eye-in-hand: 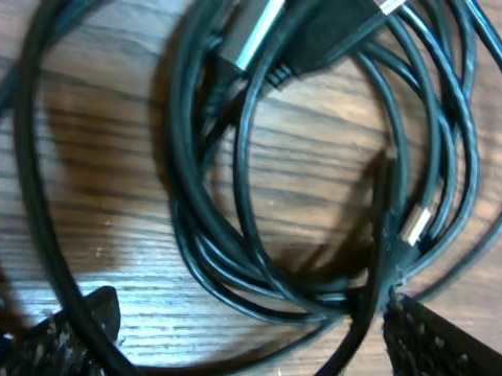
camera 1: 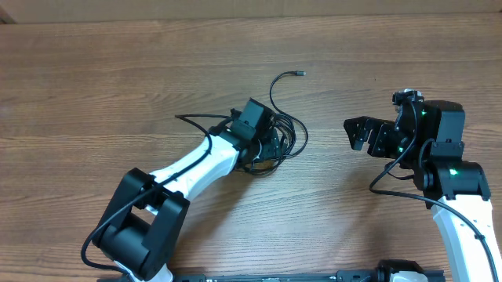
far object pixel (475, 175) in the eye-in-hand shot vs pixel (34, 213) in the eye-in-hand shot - pixel (475, 175) in the eye-in-hand shot
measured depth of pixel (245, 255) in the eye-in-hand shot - 12 centimeters
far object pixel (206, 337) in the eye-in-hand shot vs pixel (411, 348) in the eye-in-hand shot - pixel (206, 337) in the eye-in-hand shot
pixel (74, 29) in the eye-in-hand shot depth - 10 centimeters
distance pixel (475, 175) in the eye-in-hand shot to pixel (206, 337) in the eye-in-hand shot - 13 centimeters
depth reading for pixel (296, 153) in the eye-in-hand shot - 13 centimeters
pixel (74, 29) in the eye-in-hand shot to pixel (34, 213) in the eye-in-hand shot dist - 5 centimeters
